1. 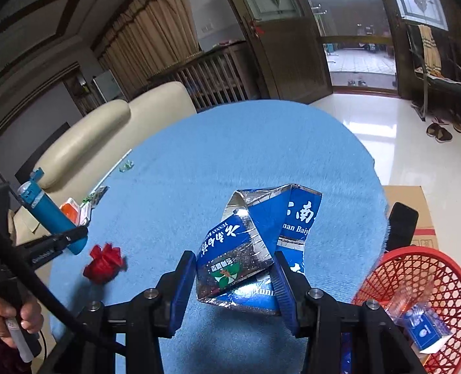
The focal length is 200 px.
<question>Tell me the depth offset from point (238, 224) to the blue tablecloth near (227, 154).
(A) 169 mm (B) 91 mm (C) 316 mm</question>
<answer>C</answer>
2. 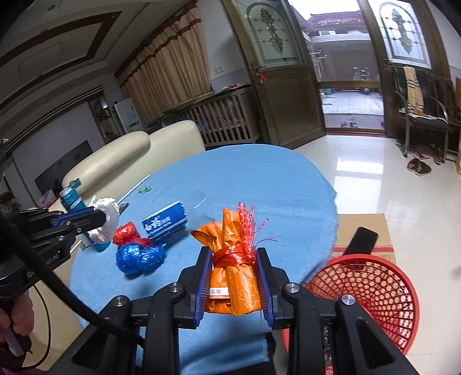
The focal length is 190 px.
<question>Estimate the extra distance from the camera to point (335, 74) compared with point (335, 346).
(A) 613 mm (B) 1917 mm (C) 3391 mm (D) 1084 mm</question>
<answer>B</answer>
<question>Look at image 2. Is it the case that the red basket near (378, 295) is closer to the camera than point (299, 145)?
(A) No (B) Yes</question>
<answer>B</answer>
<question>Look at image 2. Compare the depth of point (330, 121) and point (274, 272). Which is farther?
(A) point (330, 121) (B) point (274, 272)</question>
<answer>A</answer>
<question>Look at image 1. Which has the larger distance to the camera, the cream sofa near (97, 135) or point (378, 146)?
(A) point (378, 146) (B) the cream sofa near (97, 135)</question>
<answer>A</answer>
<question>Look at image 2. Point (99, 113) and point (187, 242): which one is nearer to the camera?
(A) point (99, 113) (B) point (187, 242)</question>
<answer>B</answer>
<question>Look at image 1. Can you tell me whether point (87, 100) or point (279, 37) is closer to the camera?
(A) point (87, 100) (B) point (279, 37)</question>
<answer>B</answer>
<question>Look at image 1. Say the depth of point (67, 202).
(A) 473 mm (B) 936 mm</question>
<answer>A</answer>
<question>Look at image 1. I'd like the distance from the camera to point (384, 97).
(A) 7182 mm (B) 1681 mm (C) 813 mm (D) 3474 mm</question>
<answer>B</answer>
